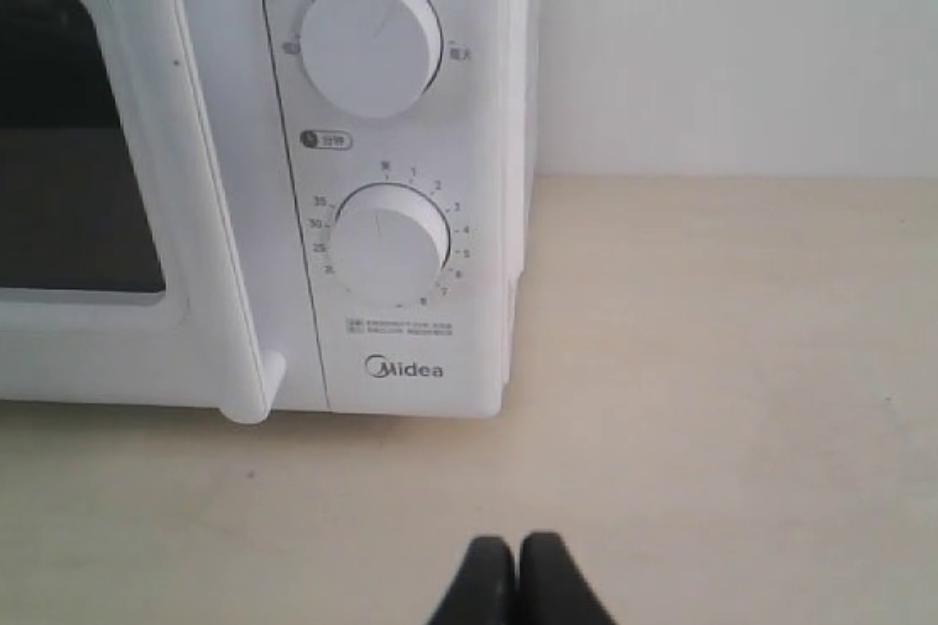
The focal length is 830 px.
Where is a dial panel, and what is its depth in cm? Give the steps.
Pixel: (395, 202)
Endpoints: (297, 207), (502, 207)
Size in pixels = 502 - 297 = 205 px
Actual size ≈ 8.2 cm
Distance = focal length × actual size / size in pixels = 830 × 8.2 / 205 = 33.2 cm
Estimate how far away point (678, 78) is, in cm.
64.4
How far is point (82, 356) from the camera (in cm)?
39.2
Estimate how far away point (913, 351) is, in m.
0.48
